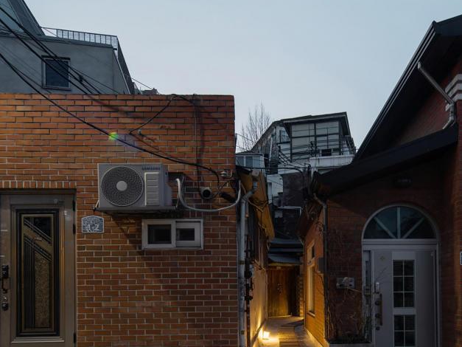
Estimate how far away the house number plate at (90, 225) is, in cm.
758.6
